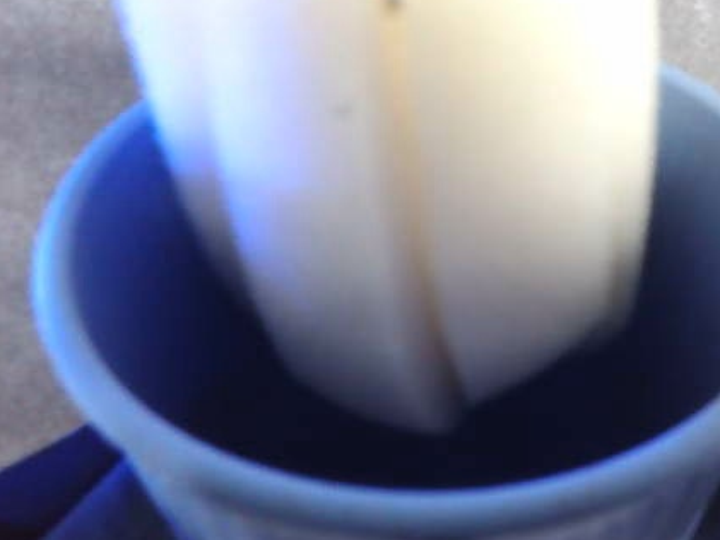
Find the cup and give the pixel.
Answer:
(421, 494)

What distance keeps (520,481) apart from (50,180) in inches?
4.30

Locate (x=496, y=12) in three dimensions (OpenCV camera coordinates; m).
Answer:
(0.013, -0.025, 0.073)

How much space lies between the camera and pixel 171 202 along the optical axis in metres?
0.097

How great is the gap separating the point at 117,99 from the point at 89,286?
9.4cm

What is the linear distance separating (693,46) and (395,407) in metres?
0.204

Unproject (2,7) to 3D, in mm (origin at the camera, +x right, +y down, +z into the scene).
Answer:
(-65, -48, 146)

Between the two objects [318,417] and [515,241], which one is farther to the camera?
[318,417]

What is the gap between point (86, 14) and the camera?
15.3cm

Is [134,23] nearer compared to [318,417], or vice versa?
[134,23]

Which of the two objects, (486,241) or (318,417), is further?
(318,417)

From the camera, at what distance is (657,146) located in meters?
0.093

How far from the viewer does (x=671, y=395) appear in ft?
0.325

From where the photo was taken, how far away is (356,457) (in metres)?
0.136

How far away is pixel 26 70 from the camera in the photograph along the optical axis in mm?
152

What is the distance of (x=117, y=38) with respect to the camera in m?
0.158

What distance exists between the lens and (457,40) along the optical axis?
7.3cm

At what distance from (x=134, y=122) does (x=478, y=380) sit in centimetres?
5.4
